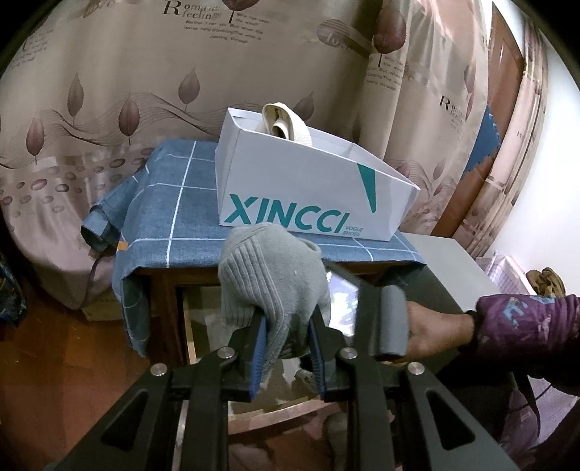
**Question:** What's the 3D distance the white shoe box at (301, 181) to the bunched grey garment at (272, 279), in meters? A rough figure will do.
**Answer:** 0.16 m.

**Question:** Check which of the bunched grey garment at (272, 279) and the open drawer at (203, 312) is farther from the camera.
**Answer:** The open drawer.

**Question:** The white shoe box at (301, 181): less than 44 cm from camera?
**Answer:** Yes.

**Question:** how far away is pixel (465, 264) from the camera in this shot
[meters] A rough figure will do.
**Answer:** 0.56 m.

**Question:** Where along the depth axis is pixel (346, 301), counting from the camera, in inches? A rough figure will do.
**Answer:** 7 in.

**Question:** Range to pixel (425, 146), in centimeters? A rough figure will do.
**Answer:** 51 cm.

